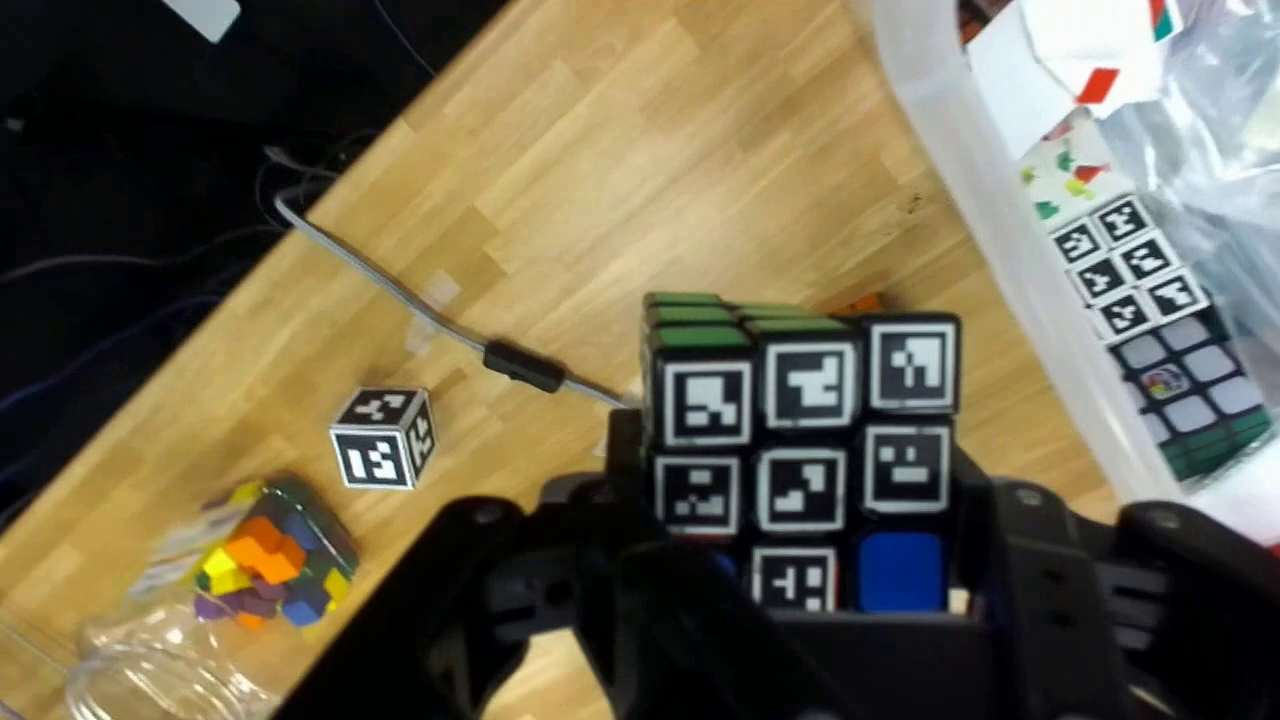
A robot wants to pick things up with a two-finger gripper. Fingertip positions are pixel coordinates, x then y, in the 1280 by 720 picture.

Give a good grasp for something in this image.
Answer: [[505, 384], [540, 334]]

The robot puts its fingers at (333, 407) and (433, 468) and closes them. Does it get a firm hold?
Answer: Yes

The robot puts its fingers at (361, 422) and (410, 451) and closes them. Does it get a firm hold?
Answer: No

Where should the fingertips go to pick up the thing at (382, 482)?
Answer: [[331, 403], [438, 469]]

